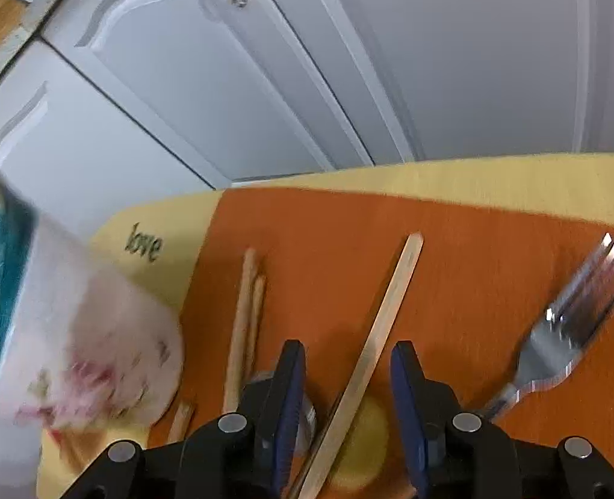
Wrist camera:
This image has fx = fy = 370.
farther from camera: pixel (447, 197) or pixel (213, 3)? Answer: pixel (213, 3)
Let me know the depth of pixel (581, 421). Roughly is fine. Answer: roughly 4 in
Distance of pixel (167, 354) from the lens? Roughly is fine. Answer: roughly 8 in
